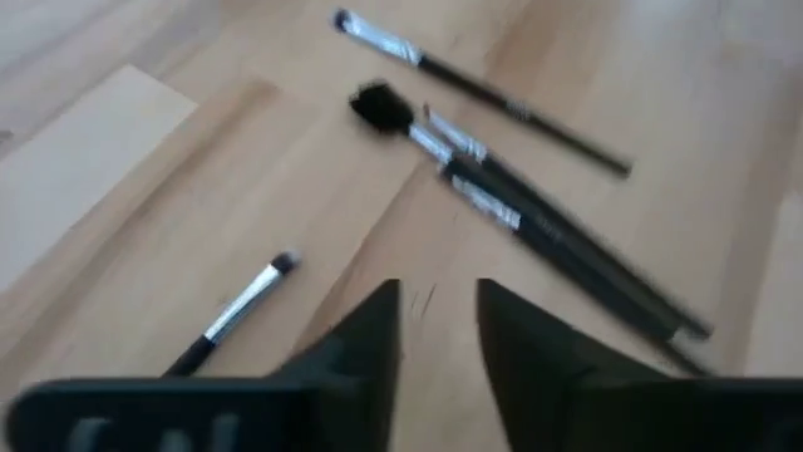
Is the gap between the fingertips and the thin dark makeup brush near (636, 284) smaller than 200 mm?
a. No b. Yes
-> b
